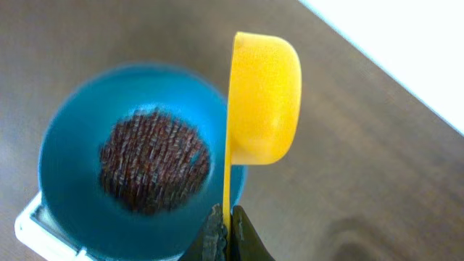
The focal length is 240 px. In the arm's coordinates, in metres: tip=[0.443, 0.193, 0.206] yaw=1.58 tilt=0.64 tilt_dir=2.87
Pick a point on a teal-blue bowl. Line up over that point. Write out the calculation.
Teal-blue bowl: at (119, 235)
Going straight down, the gripper lands at: (199, 189)
Error right in the picture ~ -0.073 m
Error up in the picture ~ -0.038 m
Picture right, in the arm's axes = (cos(yaw), sin(yaw)) = (cos(1.58), sin(1.58)) = (-0.009, 1.000)
Picture up, in the arm's axes = (-sin(yaw), cos(yaw)) = (-1.000, -0.009)
Move = error right * picture right + error up * picture up = -0.073 * (-0.009, 1.000) + (-0.038) * (-1.000, -0.009) = (0.039, -0.073) m
New position = tip + move = (0.443, 0.193) + (0.039, -0.073) = (0.482, 0.120) m
Length of the move = sqrt(0.039**2 + (-0.073)**2) = 0.083 m
Lined up already (within 0.02 m)? 0.083 >= 0.02, so no
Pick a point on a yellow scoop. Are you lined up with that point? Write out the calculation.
Yellow scoop: at (264, 85)
Going straight down, the gripper lands at: (199, 189)
Error right in the picture ~ 0.012 m
Error up in the picture ~ 0.053 m
Picture right, in the arm's axes = (cos(yaw), sin(yaw)) = (cos(1.58), sin(1.58)) = (-0.009, 1.000)
Picture up, in the arm's axes = (-sin(yaw), cos(yaw)) = (-1.000, -0.009)
Move = error right * picture right + error up * picture up = 0.012 * (-0.009, 1.000) + 0.053 * (-1.000, -0.009) = (-0.053, 0.012) m
New position = tip + move = (0.443, 0.193) + (-0.053, 0.012) = (0.390, 0.205) m
Length of the move = sqrt((-0.053)**2 + 0.012**2) = 0.054 m
Lined up (within 0.02 m)? 0.054 >= 0.02, so no
